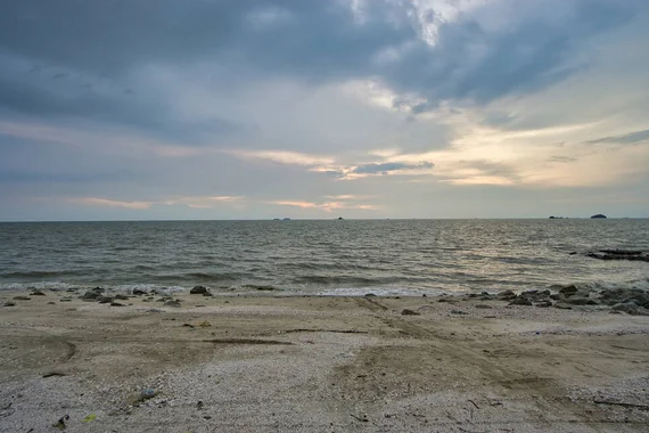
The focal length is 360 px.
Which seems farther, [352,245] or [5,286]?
[352,245]

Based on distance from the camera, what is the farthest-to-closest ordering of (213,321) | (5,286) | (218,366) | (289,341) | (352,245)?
1. (352,245)
2. (5,286)
3. (213,321)
4. (289,341)
5. (218,366)

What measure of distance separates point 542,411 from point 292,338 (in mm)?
5196

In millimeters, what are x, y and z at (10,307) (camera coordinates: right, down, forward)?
(-10903, 3162, 12471)

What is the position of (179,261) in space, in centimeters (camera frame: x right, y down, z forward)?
(-1193, 374, 2962)

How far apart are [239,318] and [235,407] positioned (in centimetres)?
587

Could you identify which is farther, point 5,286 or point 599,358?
point 5,286

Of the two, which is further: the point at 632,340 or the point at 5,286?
the point at 5,286

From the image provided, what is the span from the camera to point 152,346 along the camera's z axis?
25.4 ft

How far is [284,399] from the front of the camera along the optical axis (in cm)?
545

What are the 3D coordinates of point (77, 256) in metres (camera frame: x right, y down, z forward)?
(-21.87, 3.63, 31.93)

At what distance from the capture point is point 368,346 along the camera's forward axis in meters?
8.07

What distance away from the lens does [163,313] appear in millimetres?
11486

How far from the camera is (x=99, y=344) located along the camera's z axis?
788 centimetres

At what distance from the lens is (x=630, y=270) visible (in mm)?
27129

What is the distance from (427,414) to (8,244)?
2339 inches

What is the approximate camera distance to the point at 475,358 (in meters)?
7.43

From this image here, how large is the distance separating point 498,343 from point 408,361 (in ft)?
9.52

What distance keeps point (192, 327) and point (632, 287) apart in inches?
919

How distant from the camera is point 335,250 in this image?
134 ft

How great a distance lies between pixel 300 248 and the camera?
139ft

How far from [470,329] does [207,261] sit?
78.5ft

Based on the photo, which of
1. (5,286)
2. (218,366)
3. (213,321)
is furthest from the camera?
(5,286)
